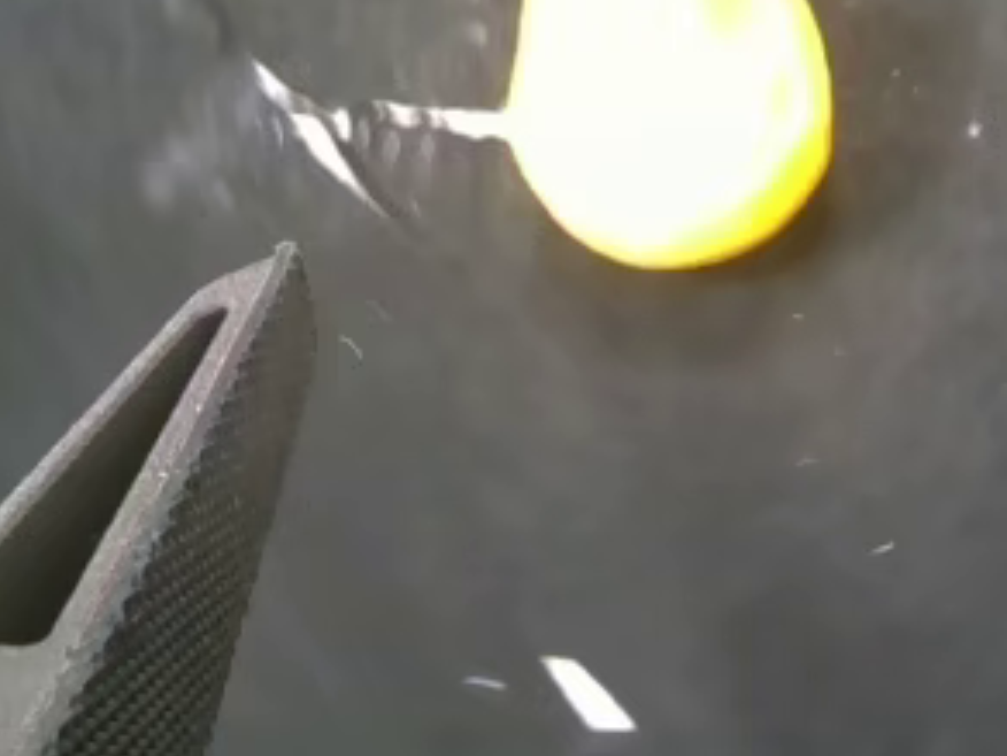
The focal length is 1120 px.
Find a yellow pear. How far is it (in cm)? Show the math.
Location: (667, 115)
Opposite edges: (519, 53), (822, 53)
Apparent size = 822 - 519 = 303 px
Physical size: about 5.9 cm
Distance = focal length * physical size / apparent size = 1120 * 5.9 / 303 = 21.8 cm
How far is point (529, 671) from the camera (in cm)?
24.9
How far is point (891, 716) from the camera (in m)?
0.234
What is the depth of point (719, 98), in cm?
20.9
